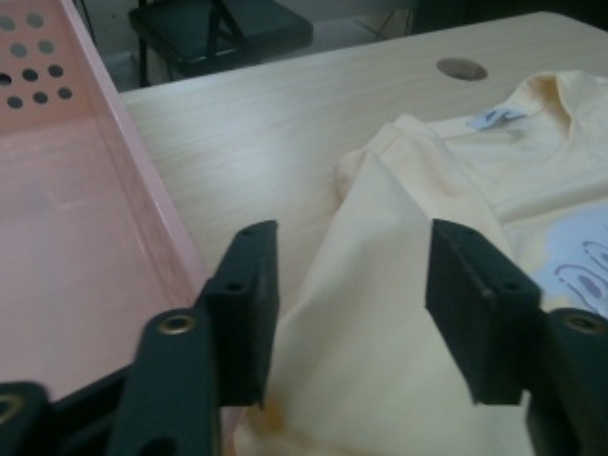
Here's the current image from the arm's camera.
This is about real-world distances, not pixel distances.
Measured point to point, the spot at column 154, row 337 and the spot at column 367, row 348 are five inches apart.
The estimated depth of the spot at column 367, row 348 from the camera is seven inches.
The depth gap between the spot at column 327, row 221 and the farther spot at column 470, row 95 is five inches.
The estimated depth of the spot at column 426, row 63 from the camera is sixteen inches.
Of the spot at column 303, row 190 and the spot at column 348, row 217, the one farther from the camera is the spot at column 303, row 190.
